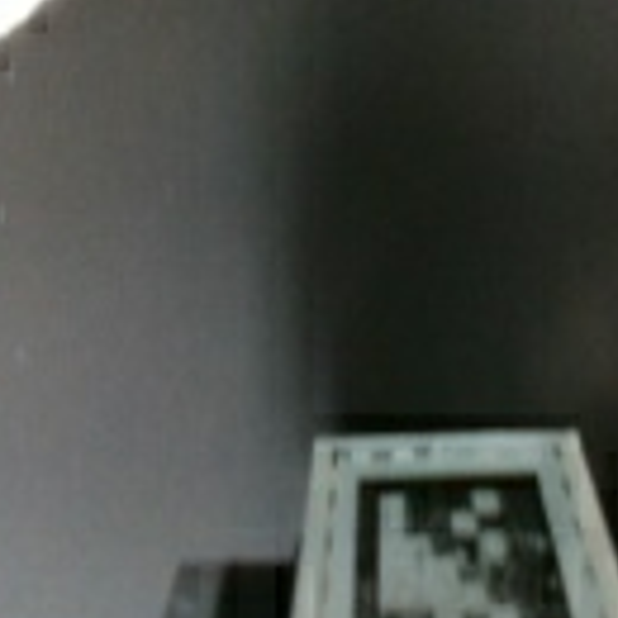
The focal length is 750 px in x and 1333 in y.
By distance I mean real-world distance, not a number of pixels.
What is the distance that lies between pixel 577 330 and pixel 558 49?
0.060 feet

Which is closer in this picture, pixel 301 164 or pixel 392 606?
pixel 392 606

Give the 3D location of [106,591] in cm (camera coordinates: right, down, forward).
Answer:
(-2.5, 2.0, 10.2)

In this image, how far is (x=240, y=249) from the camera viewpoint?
0.294ft

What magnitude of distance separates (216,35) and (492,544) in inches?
1.72

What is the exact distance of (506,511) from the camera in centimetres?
7.0

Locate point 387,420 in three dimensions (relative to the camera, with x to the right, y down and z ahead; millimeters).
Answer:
(9, 8, 90)

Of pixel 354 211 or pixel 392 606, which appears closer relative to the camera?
pixel 392 606

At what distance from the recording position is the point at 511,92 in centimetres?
8.0

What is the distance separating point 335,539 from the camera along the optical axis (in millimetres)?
69

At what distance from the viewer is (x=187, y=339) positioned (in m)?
0.093

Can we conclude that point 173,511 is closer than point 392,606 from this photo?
No

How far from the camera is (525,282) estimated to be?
84 millimetres

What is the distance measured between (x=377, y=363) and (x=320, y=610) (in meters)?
0.028

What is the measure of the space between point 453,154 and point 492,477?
21mm

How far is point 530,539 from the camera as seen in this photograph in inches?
2.63

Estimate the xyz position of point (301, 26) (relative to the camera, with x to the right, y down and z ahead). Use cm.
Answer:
(-0.1, -1.8, 8.3)

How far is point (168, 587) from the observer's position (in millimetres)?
100

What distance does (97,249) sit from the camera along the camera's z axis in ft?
0.305
